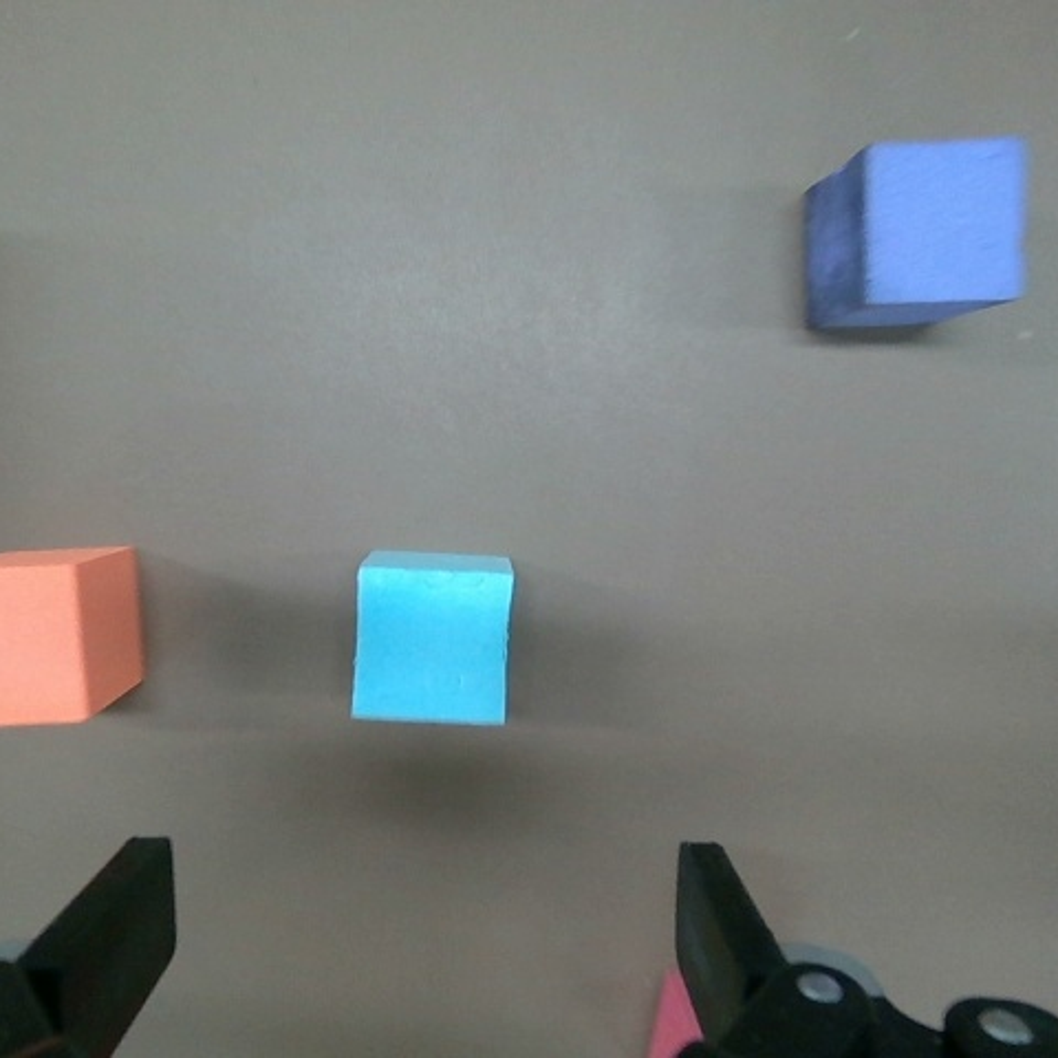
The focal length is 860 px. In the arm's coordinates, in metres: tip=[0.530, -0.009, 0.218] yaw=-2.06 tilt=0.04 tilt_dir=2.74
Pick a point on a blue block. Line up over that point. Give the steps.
Blue block: at (435, 640)
Where the gripper would land: (455, 643)
Error right in the image ≈ -0.008 m
Error up in the image ≈ 0.002 m
Image right, in the arm's axes = (cos(yaw), sin(yaw)) = (cos(-2.06), sin(-2.06)) = (-0.470, -0.883)
Image up, in the arm's axes = (-sin(yaw), cos(yaw)) = (0.883, -0.470)
Move = error right × image right + error up × image up = -0.008 × (-0.470, -0.883) + 0.002 × (0.883, -0.470) = (0.006, 0.006) m
Goal = tip + move = (0.530, -0.009) + (0.006, 0.006) = (0.536, -0.003) m
Distance to move = √(0.006² + 0.006²) = 0.008 m
Lined up before the move (within 0.02 m)? 0.008 < 0.02, so yes
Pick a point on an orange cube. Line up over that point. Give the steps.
Orange cube: at (25, 635)
Where the gripper would land: (455, 643)
Error right in the image ≈ -0.167 m
Error up in the image ≈ 0.006 m
Image right, in the arm's axes = (cos(yaw), sin(yaw)) = (cos(-2.06), sin(-2.06)) = (-0.470, -0.883)
Image up, in the arm's axes = (-sin(yaw), cos(yaw)) = (0.883, -0.470)
Move = error right × image right + error up × image up = -0.167 × (-0.470, -0.883) + 0.006 × (0.883, -0.470) = (0.084, 0.145) m
Goal = tip + move = (0.530, -0.009) + (0.084, 0.145) = (0.614, 0.136) m
Distance to move = √(0.084² + 0.145²) = 0.168 m
Lined up before the move (within 0.02 m)? 0.168 ≥ 0.02, so no
